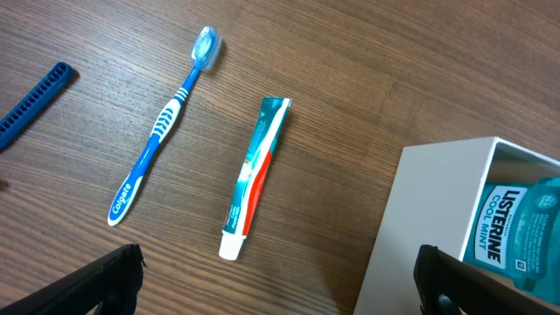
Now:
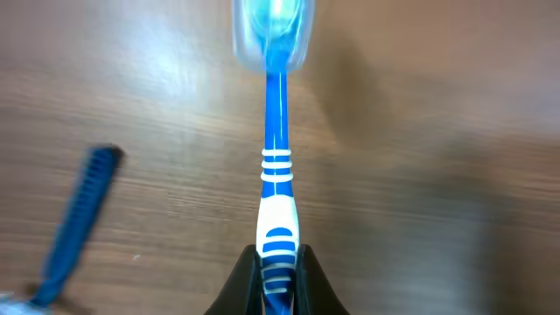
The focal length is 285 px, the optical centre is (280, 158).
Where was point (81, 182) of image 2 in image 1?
[40, 86]
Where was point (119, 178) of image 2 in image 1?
[68, 90]
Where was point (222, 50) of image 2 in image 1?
[163, 33]
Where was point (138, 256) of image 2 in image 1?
[63, 148]
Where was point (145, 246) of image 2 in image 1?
[71, 141]
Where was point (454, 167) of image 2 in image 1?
[288, 134]
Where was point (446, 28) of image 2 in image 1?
[292, 56]
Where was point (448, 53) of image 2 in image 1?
[291, 69]
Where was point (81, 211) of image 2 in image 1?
[31, 105]
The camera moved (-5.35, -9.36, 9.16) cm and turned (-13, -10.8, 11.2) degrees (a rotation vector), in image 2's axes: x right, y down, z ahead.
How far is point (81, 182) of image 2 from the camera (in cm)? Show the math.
In image 1: (40, 86)
Lens distortion: small
Corrected for the turn = (40, 86) rotated by (13, 10.8, -11.2) degrees = (95, 69)
Disparity in y = 69 - 182 = -113 px
Pixels from centre = 69 - 158 = -89 px
Depth = (focal length * move down - pixels from centre * move ahead) / disparity = (285 * (-9.36) - (-89) * 9.16) / (-113) = (-2667.6 - (-815.24)) / (-113) = -1852.36 / (-113) = 16.4 cm
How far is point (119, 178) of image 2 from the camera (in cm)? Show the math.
In image 1: (68, 90)
Lens distortion: small
Corrected for the turn = (68, 90) rotated by (13, 10.8, -11.2) degrees = (118, 66)
Disparity in y = 66 - 178 = -112 px
Pixels from centre = 66 - 158 = -92 px
Depth = (focal length * move down - pixels from centre * move ahead) / disparity = (285 * (-9.36) - (-92) * 9.16) / (-112) = (-2667.6 - (-842.72)) / (-112) = -1824.88 / (-112) = 16.3 cm
